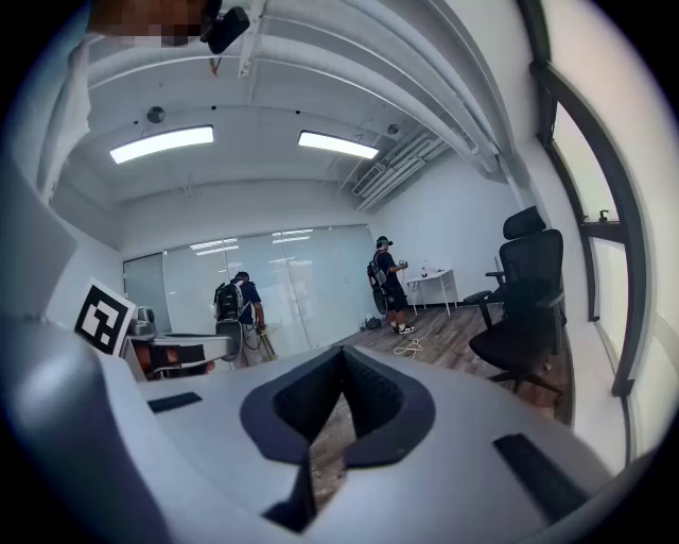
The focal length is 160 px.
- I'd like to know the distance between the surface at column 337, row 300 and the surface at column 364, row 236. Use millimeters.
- Just about 1782 mm.
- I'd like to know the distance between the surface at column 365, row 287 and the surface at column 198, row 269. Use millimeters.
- Just about 3373 mm.
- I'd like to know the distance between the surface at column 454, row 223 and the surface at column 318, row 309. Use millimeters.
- Just about 2997 mm.
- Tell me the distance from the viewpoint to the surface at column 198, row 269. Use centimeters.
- About 221.6 cm from the camera.
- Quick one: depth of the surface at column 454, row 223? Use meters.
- 2.437 m.
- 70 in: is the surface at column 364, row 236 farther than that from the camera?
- yes
